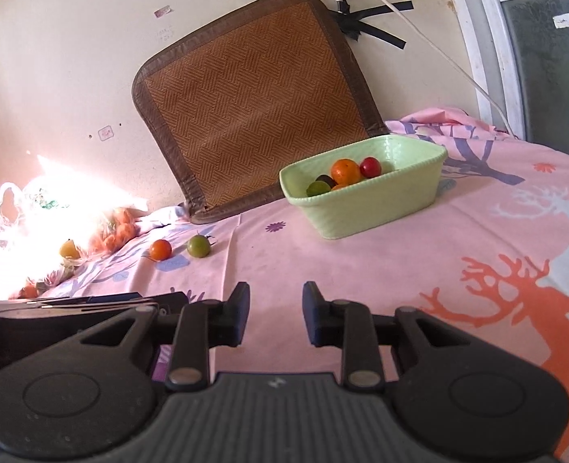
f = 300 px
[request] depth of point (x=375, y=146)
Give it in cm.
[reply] 40.8 cm
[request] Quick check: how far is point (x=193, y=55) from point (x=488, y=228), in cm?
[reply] 50.3 cm
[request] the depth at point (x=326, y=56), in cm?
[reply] 45.2 cm
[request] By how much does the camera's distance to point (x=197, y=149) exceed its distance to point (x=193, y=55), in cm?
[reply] 7.8 cm
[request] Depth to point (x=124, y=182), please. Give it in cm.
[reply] 55.6 cm
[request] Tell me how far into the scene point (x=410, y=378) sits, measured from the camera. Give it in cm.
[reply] 5.5 cm
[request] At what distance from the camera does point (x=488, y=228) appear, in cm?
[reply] 22.1 cm
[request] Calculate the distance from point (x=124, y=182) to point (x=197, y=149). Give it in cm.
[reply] 18.0 cm
